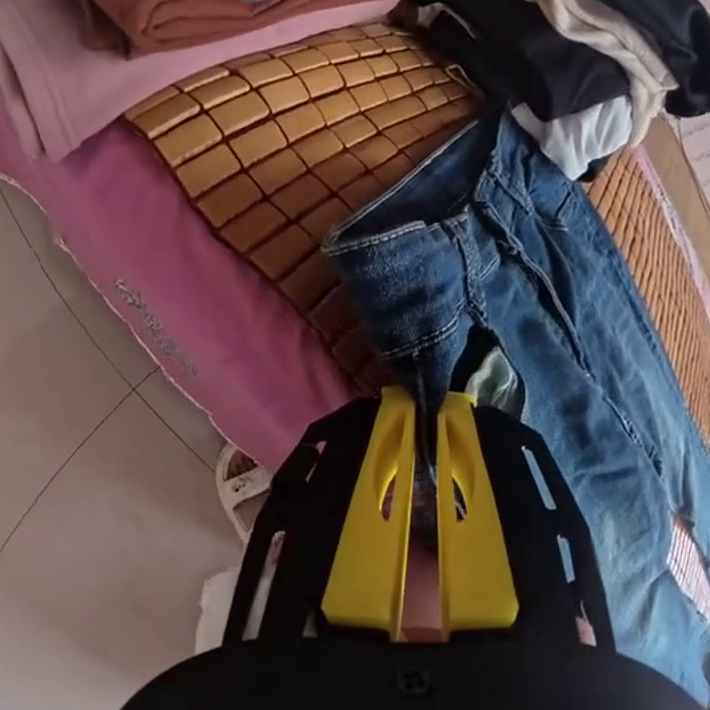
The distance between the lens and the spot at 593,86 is 264 mm.
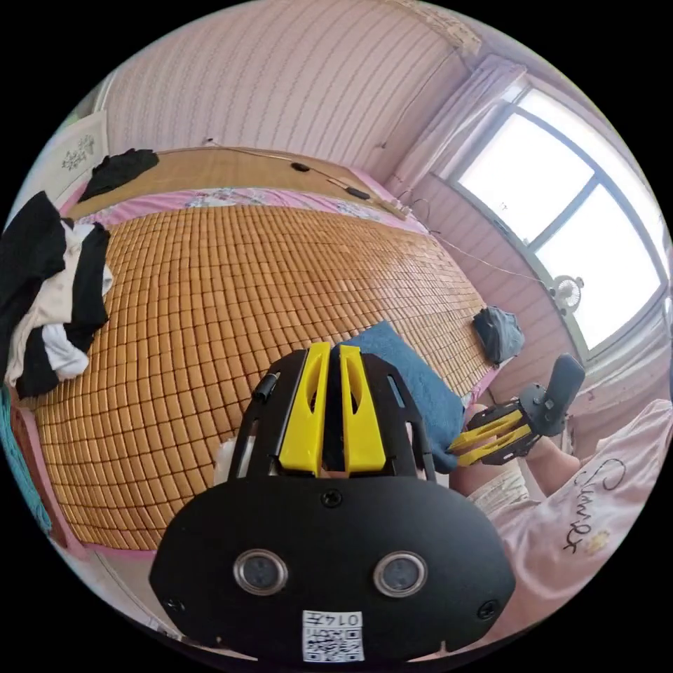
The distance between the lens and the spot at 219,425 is 268 mm.
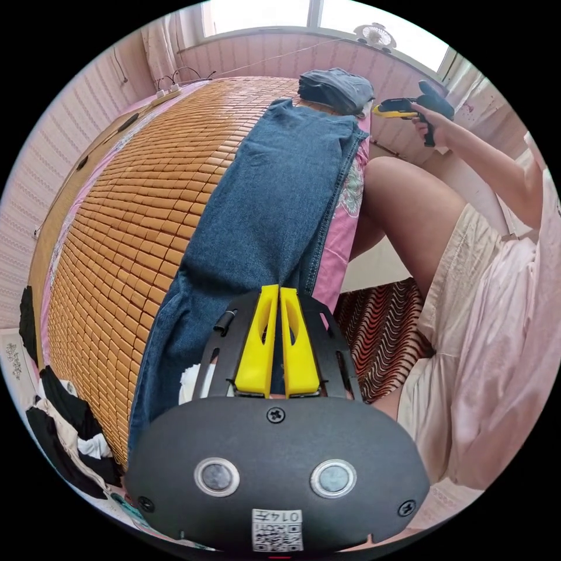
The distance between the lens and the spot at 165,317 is 208 mm.
